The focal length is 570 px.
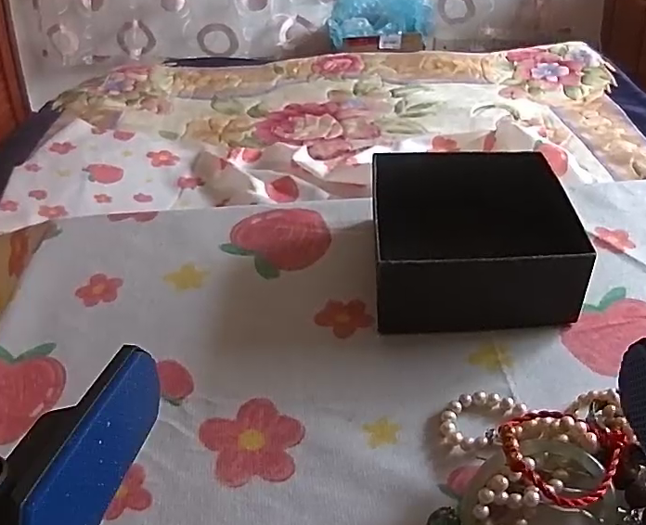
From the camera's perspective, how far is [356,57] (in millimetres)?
1438

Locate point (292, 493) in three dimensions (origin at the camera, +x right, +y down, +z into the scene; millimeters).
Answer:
(-17, 113, 262)

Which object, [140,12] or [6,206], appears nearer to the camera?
[6,206]

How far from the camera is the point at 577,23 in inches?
80.96

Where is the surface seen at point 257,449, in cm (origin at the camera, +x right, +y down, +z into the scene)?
(-3.5, 9.7, 28.3)

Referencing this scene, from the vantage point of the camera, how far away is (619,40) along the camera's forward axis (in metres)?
1.97

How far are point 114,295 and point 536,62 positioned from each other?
134.6 cm

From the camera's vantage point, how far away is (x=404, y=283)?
31.5 centimetres

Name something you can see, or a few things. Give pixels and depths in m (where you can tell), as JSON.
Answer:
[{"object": "red cord bracelet", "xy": [554, 470]}, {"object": "open black box", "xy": [475, 243], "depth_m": 0.402}, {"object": "strawberry-print cloth", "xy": [252, 299], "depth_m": 0.375}]

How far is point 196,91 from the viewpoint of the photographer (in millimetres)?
1354

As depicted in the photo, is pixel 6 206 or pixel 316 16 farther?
pixel 316 16

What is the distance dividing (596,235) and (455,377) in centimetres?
18.4

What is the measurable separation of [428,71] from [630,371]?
4.542 feet

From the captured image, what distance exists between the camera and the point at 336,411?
301 millimetres

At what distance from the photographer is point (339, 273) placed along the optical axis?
392 millimetres

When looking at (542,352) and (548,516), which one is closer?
(548,516)

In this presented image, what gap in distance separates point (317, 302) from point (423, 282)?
0.271 ft

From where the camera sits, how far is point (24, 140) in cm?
107.7
